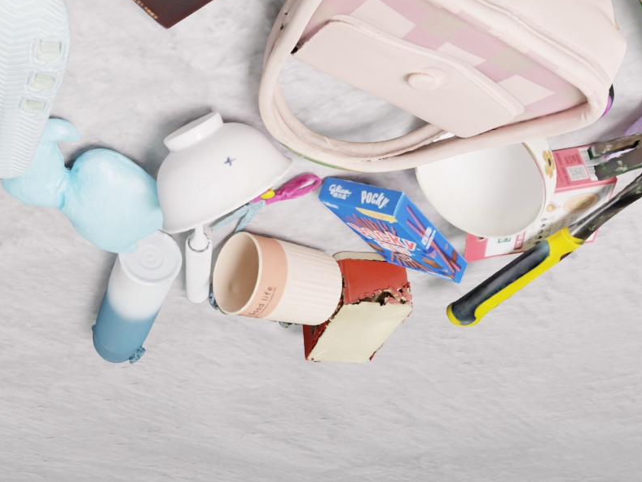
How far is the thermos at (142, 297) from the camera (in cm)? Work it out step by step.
Edge pixels: (161, 231), (103, 359)
Physical span across the view ~ 15.3 cm
Apparent span = sqrt((161 - 103)**2 + (359 - 231)**2) = 141 px
Focal length ~ 750 px
Depth = focal length * physical span / apparent span = 750 * 15.3 / 141 = 81.4 cm
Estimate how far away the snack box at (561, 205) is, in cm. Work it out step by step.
Edge pixels: (465, 250), (593, 166)
Physical span across the view ~ 14.4 cm
Apparent span = sqrt((593 - 465)**2 + (250 - 166)**2) = 153 px
Depth = focal length * physical span / apparent span = 750 * 14.4 / 153 = 70.6 cm
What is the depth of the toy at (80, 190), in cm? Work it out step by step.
Edge pixels: (35, 152), (160, 228)
Physical span across the view ~ 12.7 cm
Apparent span = sqrt((160 - 35)**2 + (228 - 152)**2) = 146 px
Depth = focal length * physical span / apparent span = 750 * 12.7 / 146 = 65.2 cm
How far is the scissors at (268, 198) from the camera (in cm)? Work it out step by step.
Edge pixels: (214, 230), (315, 174)
Physical span across the view ~ 10.9 cm
Apparent span = sqrt((315 - 214)**2 + (230 - 174)**2) = 115 px
Depth = focal length * physical span / apparent span = 750 * 10.9 / 115 = 71.1 cm
